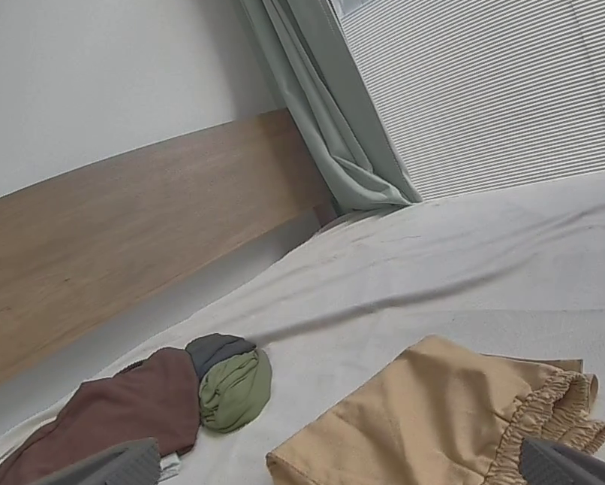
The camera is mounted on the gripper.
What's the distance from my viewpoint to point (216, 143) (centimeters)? 124.3 centimeters
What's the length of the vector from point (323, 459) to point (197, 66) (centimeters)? 131.7 centimeters
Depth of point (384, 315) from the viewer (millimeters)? 606 millimeters
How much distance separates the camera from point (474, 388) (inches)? 11.6 inches
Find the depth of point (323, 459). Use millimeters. 311 millimeters
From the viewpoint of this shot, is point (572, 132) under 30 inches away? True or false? False
